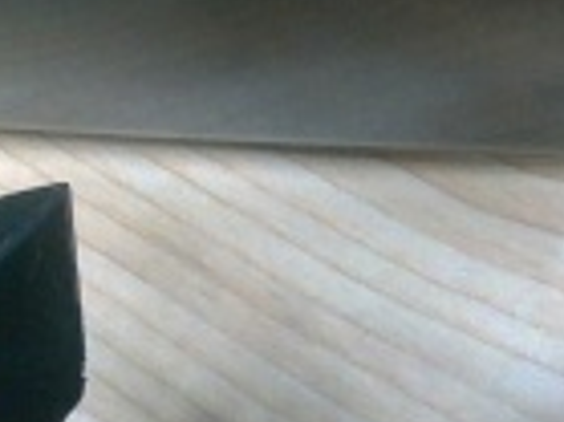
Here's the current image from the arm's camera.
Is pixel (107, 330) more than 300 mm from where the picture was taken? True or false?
false
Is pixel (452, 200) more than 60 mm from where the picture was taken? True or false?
true
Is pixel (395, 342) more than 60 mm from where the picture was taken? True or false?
true
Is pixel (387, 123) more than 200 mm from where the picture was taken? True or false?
false
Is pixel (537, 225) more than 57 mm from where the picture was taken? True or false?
true
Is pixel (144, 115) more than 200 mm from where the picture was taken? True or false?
false
